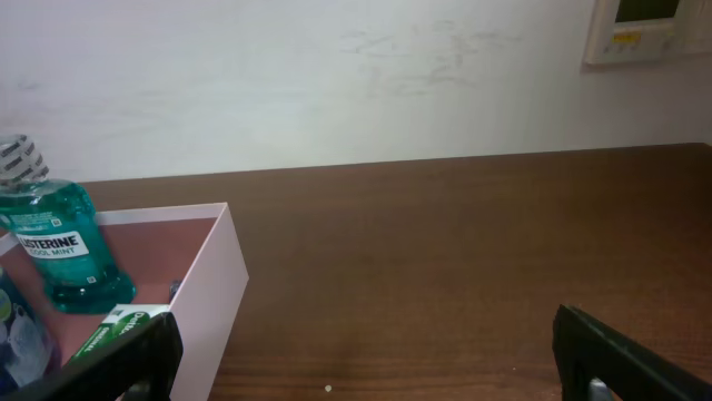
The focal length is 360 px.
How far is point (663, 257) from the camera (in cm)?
36.5
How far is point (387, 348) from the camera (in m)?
0.29
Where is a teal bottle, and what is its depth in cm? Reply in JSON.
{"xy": [48, 212], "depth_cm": 29.0}
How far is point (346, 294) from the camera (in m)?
0.35
